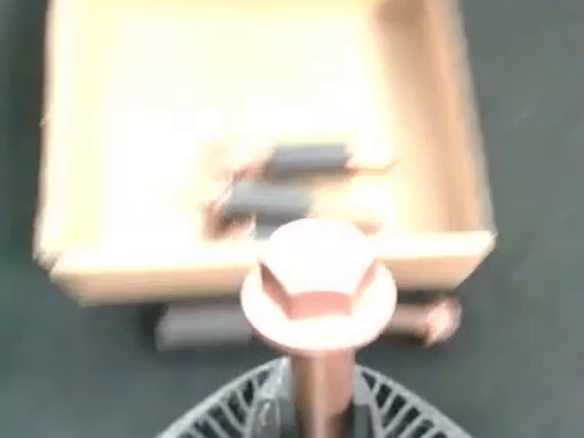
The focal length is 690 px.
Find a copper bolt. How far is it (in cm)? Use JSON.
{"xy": [319, 295], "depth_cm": 9.8}
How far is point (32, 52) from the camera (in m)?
0.32
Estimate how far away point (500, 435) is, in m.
0.26
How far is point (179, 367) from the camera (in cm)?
26.4
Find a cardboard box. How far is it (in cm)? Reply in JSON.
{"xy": [194, 28], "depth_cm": 31.7}
